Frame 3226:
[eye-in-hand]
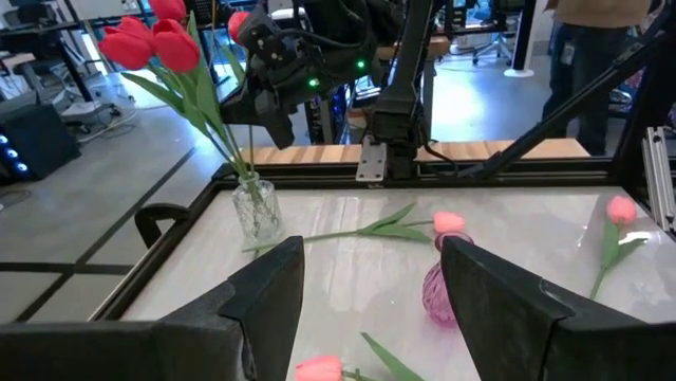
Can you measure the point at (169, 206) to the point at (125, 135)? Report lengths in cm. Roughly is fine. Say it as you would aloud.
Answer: Three hundred forty-four centimetres
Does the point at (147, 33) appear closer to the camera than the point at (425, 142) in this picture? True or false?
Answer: True
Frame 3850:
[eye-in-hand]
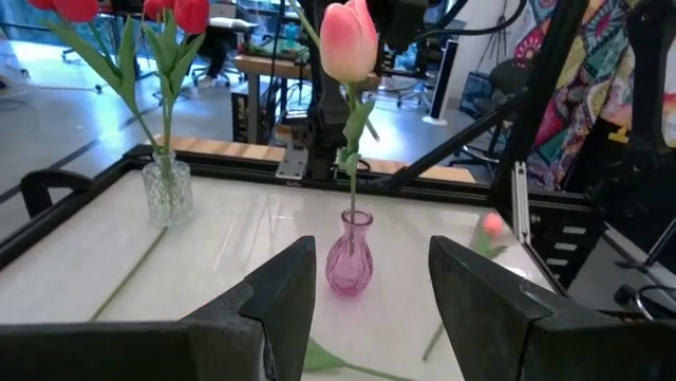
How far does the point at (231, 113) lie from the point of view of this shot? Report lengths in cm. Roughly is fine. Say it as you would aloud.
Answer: Three hundred thirty-nine centimetres
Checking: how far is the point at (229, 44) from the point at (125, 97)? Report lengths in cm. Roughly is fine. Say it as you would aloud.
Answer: Three hundred sixty-nine centimetres
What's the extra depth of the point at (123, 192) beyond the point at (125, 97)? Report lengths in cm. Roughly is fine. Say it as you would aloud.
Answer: Seventeen centimetres
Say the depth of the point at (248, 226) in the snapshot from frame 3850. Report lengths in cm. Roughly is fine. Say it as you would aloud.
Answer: Fifty-four centimetres
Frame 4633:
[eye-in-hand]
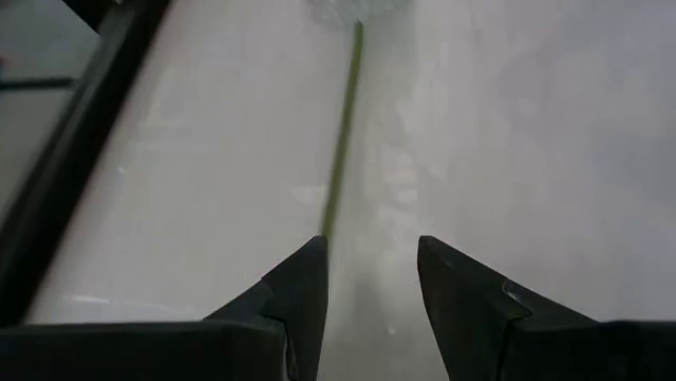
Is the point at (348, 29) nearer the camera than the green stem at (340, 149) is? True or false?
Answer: False
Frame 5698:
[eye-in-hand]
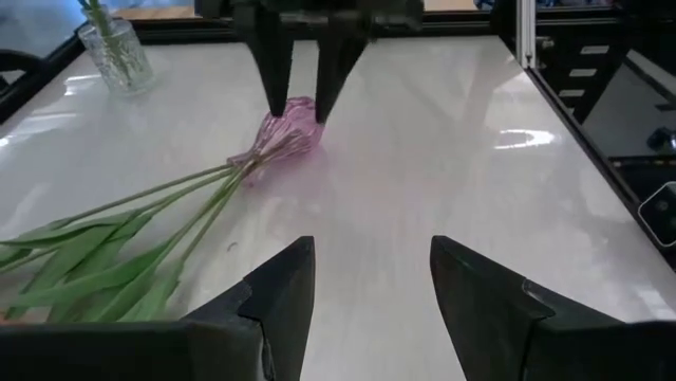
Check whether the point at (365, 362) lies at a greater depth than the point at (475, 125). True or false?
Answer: False
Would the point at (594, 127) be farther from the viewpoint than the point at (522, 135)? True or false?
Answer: True
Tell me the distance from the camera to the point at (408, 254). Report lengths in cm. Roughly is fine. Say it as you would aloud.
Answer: Thirty centimetres
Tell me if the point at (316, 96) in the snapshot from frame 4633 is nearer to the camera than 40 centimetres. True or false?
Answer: True
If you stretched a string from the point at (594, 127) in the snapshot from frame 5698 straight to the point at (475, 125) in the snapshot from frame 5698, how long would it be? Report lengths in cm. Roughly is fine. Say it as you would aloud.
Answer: One hundred seventy-six centimetres
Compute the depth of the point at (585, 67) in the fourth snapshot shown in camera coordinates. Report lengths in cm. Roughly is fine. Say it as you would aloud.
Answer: Sixty-one centimetres
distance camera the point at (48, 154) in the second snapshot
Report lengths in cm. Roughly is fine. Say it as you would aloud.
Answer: Two hundred thirty-four centimetres
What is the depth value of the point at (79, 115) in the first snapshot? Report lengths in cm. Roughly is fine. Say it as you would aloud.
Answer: Three hundred forty-nine centimetres
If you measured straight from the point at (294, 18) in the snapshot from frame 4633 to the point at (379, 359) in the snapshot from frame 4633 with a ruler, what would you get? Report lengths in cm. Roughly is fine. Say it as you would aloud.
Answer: Nineteen centimetres
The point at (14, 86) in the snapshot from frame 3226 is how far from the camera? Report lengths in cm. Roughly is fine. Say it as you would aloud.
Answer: Three hundred six centimetres
